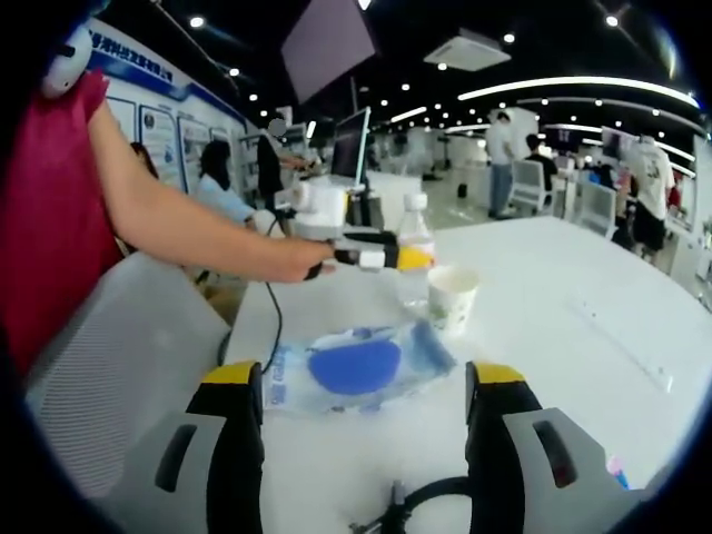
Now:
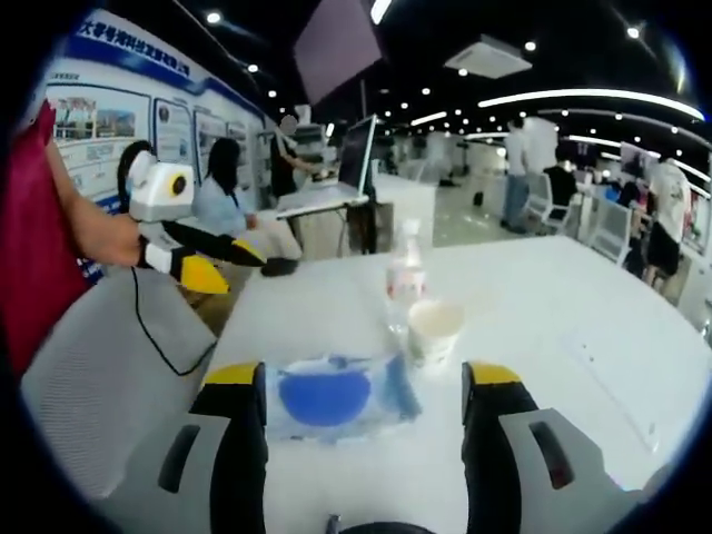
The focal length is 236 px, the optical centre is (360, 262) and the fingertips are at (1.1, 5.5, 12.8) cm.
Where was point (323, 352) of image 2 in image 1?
[345, 327]
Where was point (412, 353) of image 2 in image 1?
[433, 314]
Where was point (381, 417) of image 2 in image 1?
[417, 376]
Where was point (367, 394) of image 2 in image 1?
[398, 358]
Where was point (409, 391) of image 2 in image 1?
[440, 347]
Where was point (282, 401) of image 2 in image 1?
[313, 375]
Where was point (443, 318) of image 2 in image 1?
[461, 276]
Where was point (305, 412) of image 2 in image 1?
[339, 383]
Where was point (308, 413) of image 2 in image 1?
[342, 383]
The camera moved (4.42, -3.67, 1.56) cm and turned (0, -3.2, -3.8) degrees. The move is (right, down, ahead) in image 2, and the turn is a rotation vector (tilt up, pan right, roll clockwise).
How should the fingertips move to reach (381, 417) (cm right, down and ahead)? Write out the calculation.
Same point in image 1: (417, 376)
Lens distortion: too large to triangulate
Estimated depth ≈ 21.3 cm
Right of the camera ≈ 2.2 cm
Down from the camera ≈ 16.7 cm
Offset = (right, down, depth) - fingertips = (2.2, 16.7, 21.3) - (1.1, 5.5, 12.8) = (1.1, 11.2, 8.5) cm
Would the fingertips close on that exact spot? no
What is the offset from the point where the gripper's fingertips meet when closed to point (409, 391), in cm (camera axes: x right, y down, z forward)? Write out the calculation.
Same point in image 1: (440, 347)
Lens distortion: large, but it mostly cancels out here
With the camera's turn undone = (440, 347) rotated by (0, 3.2, 3.8) degrees = (449, 354)
Disparity in x = 449 - 409 = 40 px
Pixels from centre = 449 - 360 = 89 px
Depth = (focal length · move right - pixels from centre · move ahead) / disparity = (236 · 4.42 - 89 · 1.56) / 40 = (1043.12 - 138.84) / 40 = 904.28 / 40 = 22.6 cm
Right of the camera ≈ 5.3 cm
Down from the camera ≈ 14.1 cm
Offset = (right, down, depth) - fingertips = (5.3, 14.1, 22.6) - (1.1, 5.5, 12.8) = (4.2, 8.6, 9.8) cm
Would the fingertips close on that exact spot? no
